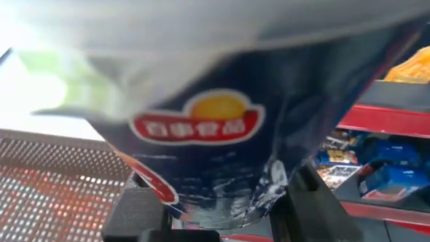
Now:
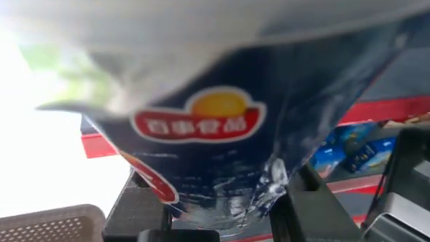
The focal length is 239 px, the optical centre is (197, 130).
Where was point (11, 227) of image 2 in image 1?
[91, 151]
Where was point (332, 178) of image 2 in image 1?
[403, 206]
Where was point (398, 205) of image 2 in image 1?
out of view
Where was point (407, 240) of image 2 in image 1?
out of view
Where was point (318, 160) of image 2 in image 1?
[391, 178]
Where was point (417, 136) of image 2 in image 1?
out of view
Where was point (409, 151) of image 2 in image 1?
out of view
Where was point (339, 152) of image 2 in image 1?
[422, 177]
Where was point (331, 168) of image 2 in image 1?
[407, 193]
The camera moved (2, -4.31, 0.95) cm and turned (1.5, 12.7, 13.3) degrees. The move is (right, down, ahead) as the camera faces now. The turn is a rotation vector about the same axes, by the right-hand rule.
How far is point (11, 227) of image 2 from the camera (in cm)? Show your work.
Same point in image 1: (91, 151)
Lens distortion: small
Without the rotation = (91, 151) rotated by (-1.5, -12.7, -13.3) degrees = (29, 194)
Parallax in y = 194 − 227 = -33 px
Pixels from centre = 194 − 130 = 64 px
Depth = (focal length × move down − pixels from centre × move ahead) / parallax = (239 × (-4.31) − 64 × 0.95) / (-33) = (-1030.09 − 60.8) / (-33) = -1090.89 / (-33) = 33.1 cm
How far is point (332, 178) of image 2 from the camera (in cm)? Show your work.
Same point in image 1: (403, 206)
Lens distortion: small
Without the rotation = (403, 206) rotated by (-1.5, -12.7, -13.3) degrees = (336, 164)
Parallax in y = 164 − 178 = -14 px
Pixels from centre = 164 − 130 = 34 px
Depth = (focal length × move down − pixels from centre × move ahead) / parallax = (239 × (-4.31) − 34 × 0.95) / (-14) = (-1030.09 − 32.3) / (-14) = -1062.39 / (-14) = 75.9 cm
